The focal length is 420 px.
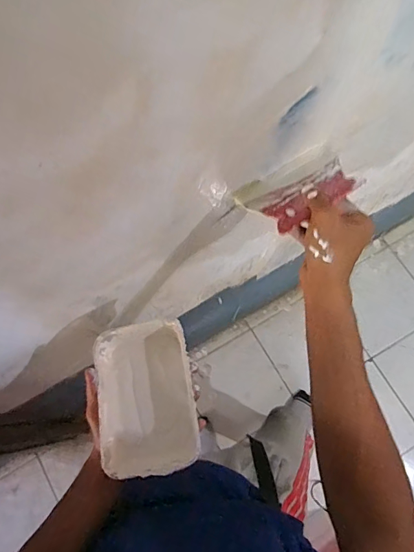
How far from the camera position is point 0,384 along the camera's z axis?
2.120ft

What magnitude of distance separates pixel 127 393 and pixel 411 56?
51.0cm

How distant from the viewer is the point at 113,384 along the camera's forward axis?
518 millimetres

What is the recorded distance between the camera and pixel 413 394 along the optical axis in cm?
147.1

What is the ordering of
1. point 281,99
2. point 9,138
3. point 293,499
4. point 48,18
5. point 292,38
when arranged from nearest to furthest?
point 48,18 → point 9,138 → point 292,38 → point 281,99 → point 293,499

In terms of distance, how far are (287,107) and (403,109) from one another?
0.27 m

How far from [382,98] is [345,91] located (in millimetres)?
97

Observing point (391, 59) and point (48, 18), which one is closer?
point (48, 18)

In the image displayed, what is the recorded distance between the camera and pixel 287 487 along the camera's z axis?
0.67 metres

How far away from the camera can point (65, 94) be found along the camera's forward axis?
25.1cm

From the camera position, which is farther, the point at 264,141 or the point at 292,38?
the point at 264,141

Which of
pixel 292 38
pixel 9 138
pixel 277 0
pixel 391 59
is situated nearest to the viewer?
pixel 9 138

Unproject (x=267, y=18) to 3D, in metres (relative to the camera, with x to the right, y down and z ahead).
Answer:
(0.042, -0.179, 0.291)

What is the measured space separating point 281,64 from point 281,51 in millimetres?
14

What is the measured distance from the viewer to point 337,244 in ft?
1.33

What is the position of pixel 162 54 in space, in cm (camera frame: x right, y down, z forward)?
(-2.9, -14.1, 26.8)

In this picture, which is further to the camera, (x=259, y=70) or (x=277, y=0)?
(x=259, y=70)

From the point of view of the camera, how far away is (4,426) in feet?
2.71

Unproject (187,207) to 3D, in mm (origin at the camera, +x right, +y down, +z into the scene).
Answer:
(-22, -77, 471)

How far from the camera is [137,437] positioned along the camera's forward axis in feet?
1.66

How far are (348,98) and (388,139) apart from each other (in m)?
0.24

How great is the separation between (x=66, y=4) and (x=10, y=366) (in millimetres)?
522

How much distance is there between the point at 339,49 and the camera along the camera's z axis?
371mm
